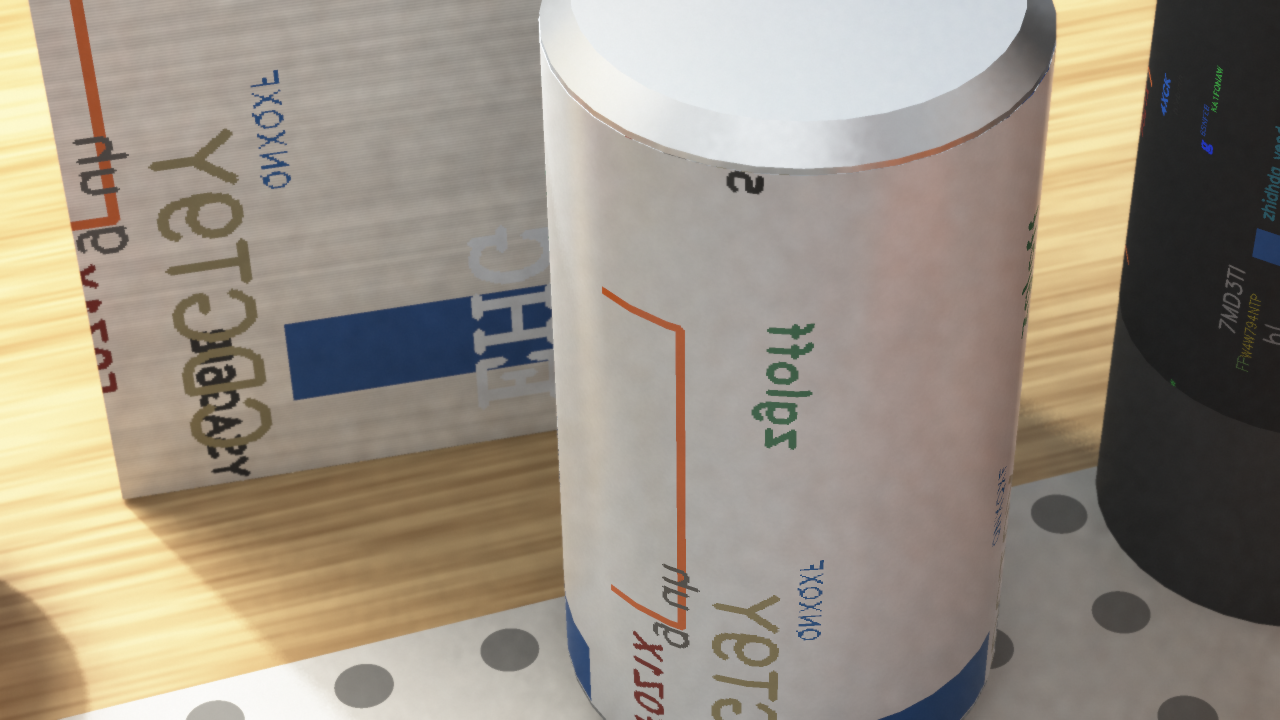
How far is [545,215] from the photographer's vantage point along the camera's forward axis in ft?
1.447

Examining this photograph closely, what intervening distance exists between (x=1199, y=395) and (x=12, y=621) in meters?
0.188

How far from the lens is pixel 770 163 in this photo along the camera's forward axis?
332 mm

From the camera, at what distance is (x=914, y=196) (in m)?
0.338

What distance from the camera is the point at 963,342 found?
0.359 meters

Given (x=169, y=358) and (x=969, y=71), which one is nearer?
(x=969, y=71)

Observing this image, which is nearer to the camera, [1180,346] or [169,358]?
[1180,346]

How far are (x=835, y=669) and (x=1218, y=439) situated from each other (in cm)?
7.2

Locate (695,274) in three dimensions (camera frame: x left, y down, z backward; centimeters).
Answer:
(-0.7, -1.1, -34.6)

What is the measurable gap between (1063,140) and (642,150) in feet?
0.692

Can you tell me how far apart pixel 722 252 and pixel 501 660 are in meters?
0.113

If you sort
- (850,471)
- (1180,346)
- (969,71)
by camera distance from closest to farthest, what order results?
(969,71)
(850,471)
(1180,346)

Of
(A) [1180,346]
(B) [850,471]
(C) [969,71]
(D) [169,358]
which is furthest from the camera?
(D) [169,358]

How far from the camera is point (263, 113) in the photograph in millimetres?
417

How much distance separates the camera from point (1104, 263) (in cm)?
50.4

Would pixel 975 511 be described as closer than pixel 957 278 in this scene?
No

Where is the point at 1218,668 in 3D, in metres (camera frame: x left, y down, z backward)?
(-0.089, 0.047, -0.429)

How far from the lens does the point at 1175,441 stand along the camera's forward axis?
424 millimetres

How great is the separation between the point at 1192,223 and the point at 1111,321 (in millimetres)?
94

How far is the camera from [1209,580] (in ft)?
1.426

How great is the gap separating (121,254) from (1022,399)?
6.09 inches

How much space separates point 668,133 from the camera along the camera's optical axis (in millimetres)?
335

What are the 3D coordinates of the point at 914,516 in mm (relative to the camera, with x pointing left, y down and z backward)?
(-37, 21, -375)
